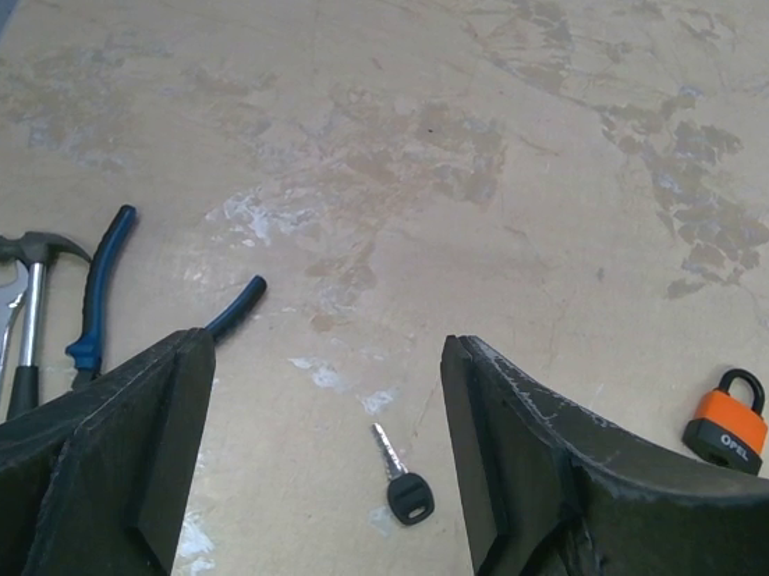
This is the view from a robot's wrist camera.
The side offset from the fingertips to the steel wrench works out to 0.21 m left.
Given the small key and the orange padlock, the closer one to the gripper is the small key.
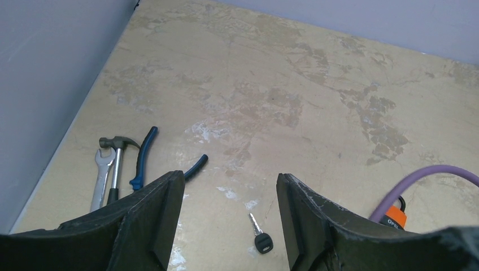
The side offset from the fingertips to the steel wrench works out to 0.22 m left.
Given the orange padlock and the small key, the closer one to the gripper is the small key.
